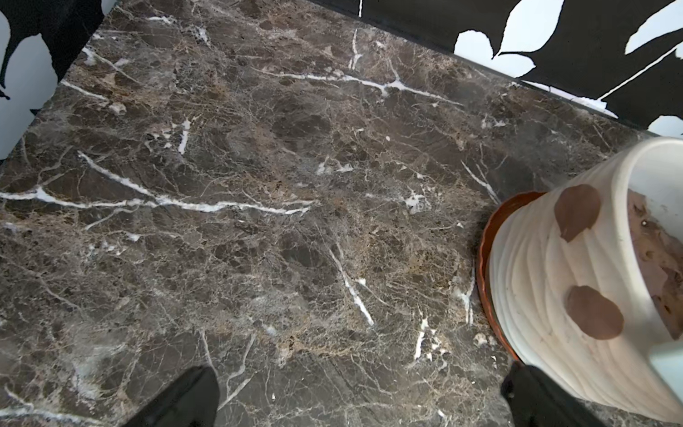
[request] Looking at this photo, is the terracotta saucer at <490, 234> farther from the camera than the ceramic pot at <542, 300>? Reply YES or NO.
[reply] YES.
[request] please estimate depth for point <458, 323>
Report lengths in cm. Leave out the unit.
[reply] 33.0
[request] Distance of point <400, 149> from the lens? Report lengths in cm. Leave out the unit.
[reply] 38.8
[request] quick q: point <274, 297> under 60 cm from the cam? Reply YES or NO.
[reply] YES.
